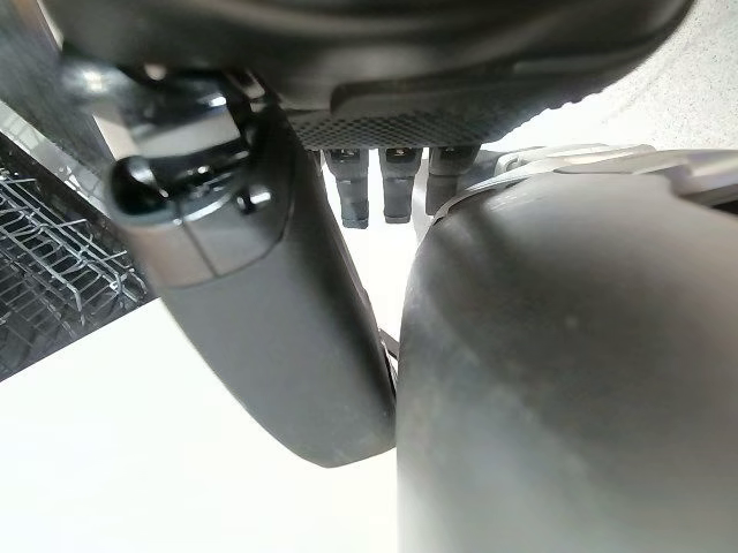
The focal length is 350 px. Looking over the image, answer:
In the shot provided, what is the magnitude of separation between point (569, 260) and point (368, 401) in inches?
2.24

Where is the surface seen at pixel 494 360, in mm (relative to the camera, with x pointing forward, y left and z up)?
(62, -22, -13)

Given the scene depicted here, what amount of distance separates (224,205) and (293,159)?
1.4 cm

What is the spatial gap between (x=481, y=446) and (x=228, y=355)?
0.174ft

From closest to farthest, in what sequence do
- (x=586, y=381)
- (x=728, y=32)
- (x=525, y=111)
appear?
(x=586, y=381) → (x=525, y=111) → (x=728, y=32)

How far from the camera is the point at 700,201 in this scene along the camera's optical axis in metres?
0.077

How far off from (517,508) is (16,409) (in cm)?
41.0

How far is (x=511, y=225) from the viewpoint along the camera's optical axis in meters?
0.098

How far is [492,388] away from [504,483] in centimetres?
2.3

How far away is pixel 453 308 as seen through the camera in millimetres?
100

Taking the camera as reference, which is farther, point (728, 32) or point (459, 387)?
point (728, 32)

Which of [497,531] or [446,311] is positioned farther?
[446,311]

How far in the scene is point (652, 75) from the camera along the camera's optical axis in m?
0.602

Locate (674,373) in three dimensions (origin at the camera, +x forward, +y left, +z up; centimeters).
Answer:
(4.7, -4.1, -1.2)

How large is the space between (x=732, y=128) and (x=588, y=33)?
0.818 metres

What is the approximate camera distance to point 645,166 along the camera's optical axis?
8.4cm

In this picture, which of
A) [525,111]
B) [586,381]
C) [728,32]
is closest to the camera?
[586,381]

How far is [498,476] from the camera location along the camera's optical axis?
0.069 m

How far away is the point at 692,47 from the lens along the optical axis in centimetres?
56.0

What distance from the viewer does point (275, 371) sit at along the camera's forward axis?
0.080 meters

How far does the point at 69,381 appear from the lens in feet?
1.130

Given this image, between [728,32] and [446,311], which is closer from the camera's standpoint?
[446,311]

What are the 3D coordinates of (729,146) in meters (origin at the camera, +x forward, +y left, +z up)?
(0.591, -0.622, 0.242)
